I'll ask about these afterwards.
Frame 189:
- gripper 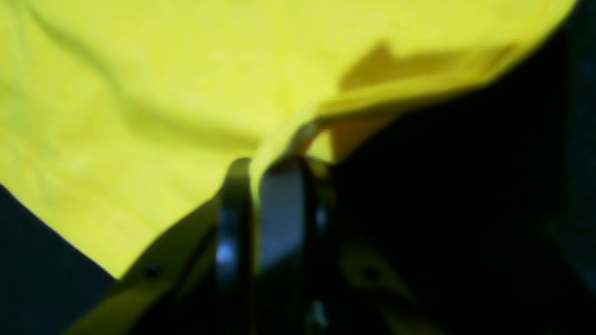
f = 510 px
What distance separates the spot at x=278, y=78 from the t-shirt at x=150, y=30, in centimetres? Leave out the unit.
4.2

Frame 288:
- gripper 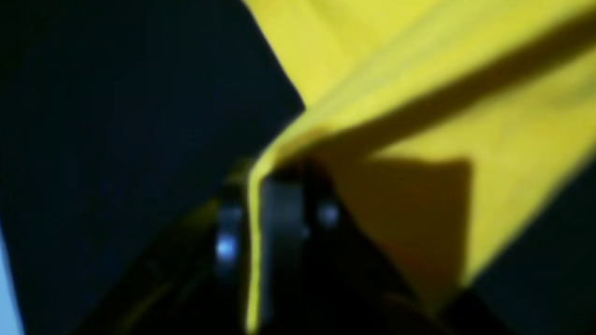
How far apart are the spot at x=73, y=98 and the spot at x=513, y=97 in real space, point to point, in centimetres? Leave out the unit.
21.8

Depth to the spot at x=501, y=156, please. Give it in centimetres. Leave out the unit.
16.2

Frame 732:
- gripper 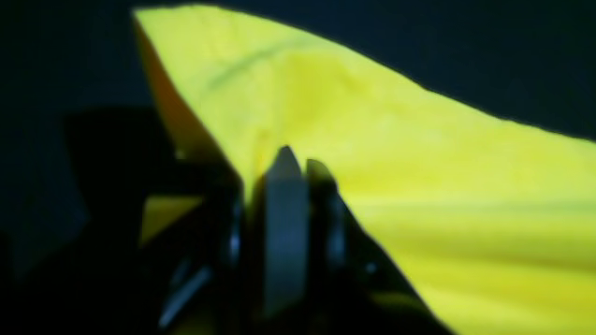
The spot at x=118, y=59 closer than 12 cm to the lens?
No

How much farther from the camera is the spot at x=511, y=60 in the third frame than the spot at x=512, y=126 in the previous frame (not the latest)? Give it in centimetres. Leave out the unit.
8.6

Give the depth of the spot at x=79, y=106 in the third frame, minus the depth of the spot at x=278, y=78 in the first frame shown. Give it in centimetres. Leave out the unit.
6.1

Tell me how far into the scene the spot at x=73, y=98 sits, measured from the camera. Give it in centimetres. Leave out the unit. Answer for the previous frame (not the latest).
27.3

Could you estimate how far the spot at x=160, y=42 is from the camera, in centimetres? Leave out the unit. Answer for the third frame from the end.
14.7

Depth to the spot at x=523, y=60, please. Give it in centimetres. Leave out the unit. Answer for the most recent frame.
24.9

